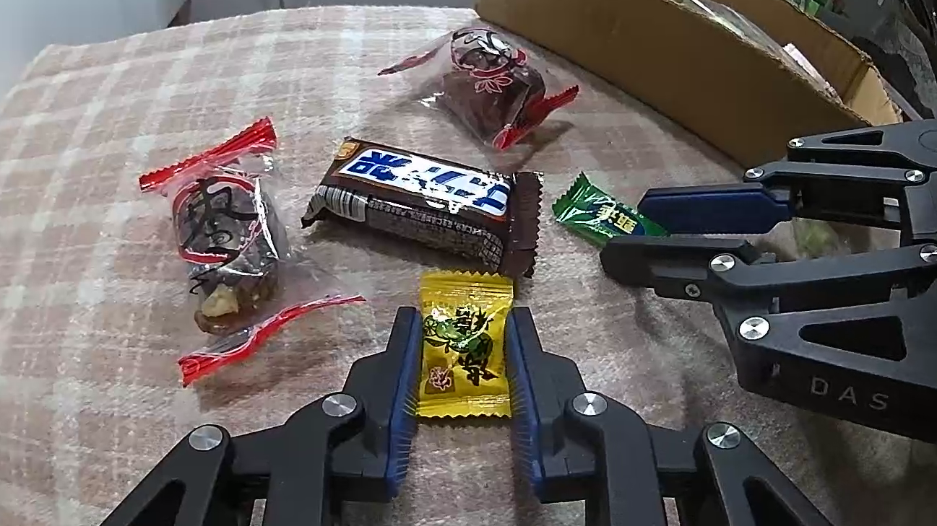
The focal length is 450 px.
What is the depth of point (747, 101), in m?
0.17
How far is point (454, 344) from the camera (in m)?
0.11
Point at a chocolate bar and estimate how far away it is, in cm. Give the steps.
Position in the image: (425, 205)
Edges: (324, 176), (538, 230)
Span in the image = sqrt((538 - 324)**2 + (230 - 176)**2) = 221 px
Physical span ~ 6.9 cm
Distance = focal length * physical span / span in the image = 450 * 6.9 / 221 = 14.0 cm
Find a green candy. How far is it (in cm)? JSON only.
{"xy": [592, 213], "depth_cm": 15.9}
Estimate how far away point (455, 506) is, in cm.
9.2
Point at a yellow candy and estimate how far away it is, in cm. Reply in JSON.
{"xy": [464, 346], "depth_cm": 11.2}
